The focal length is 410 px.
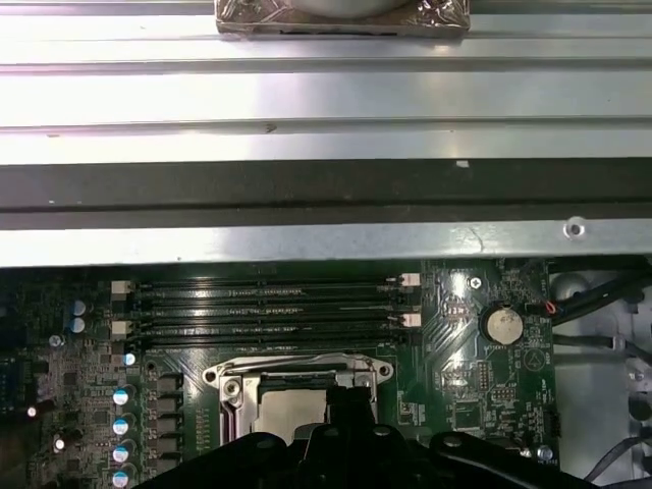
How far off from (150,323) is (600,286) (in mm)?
257

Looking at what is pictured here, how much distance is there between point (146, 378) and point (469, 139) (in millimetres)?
237

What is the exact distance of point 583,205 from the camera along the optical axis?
0.08 metres

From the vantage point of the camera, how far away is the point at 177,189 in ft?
0.24

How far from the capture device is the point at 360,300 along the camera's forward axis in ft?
0.72

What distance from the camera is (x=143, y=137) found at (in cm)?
25.0

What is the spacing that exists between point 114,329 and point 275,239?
0.530ft

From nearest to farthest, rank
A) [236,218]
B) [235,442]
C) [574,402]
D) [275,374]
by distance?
[236,218]
[235,442]
[275,374]
[574,402]

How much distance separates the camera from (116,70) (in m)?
0.25

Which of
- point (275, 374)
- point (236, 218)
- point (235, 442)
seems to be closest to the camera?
point (236, 218)

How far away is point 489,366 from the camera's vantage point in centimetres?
22.3

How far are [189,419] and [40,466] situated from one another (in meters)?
0.08

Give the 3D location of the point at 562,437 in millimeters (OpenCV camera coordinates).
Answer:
(141, 111, 235)

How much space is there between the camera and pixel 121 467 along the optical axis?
0.687ft

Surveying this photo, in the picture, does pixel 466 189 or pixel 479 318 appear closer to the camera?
pixel 466 189

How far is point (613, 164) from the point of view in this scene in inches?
3.04

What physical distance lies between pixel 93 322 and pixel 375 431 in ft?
0.56

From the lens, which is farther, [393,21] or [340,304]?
[393,21]

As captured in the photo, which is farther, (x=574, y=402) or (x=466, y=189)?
(x=574, y=402)

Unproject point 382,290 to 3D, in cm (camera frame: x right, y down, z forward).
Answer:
(3.2, 2.3, 22.0)

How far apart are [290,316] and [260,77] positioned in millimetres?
150

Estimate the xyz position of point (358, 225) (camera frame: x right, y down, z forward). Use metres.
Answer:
(0.006, -0.004, 0.075)

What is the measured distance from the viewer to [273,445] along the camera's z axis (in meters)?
0.11
